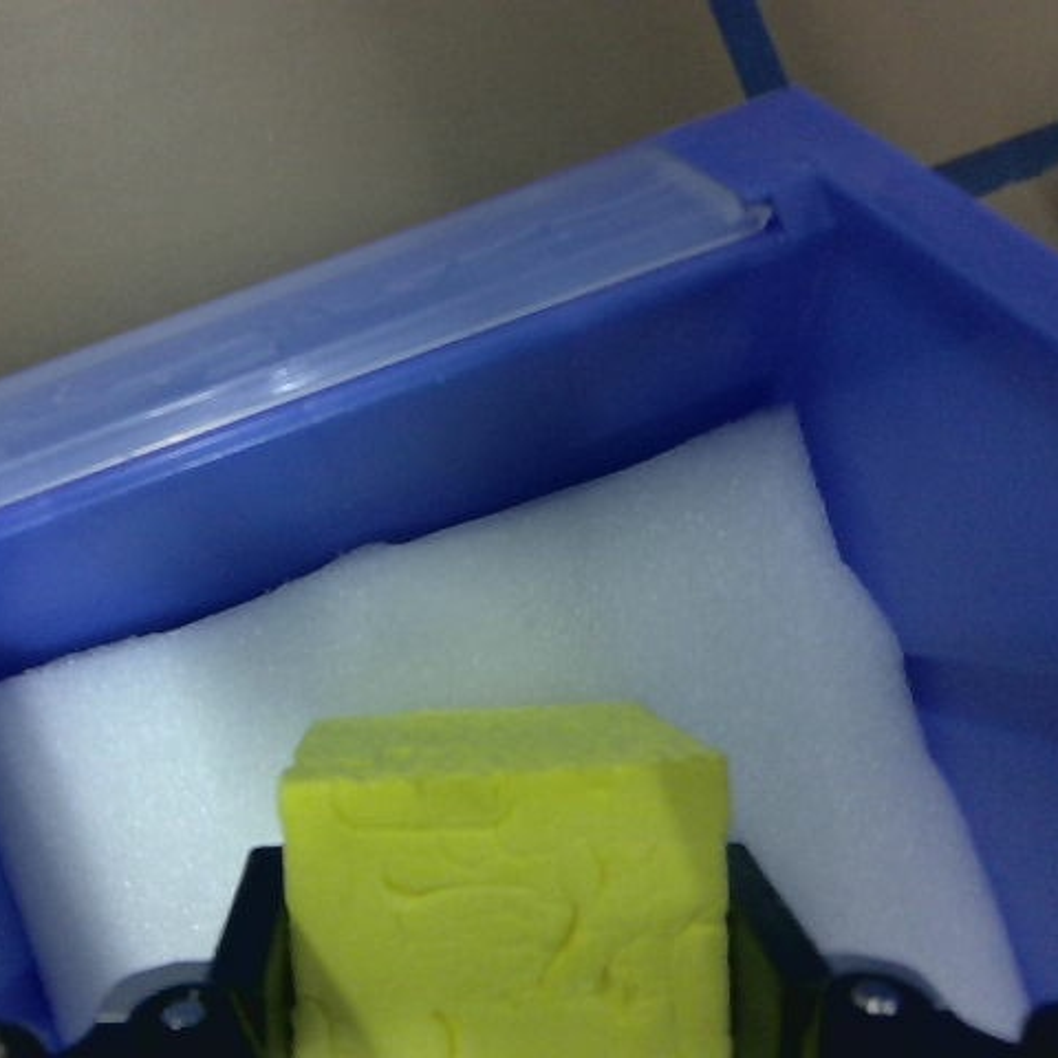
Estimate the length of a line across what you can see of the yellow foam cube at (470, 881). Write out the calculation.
Actual size ≈ 5.5 cm
Opposite edges: (288, 883), (726, 880)
Size in the image = √((726 − 288)² + (883 − 880)²) = 438 px
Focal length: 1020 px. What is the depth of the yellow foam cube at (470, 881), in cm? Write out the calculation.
Depth = focal length × actual size / size in the image = 1020 × 5.5 / 438 = 12.8 cm
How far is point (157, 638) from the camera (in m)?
0.19
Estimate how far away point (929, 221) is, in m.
0.14
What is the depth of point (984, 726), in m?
0.17
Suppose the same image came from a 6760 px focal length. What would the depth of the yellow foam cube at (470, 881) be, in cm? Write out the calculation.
Depth = focal length × actual size / size in the image = 6760 × 5.5 / 438 = 84.9 cm
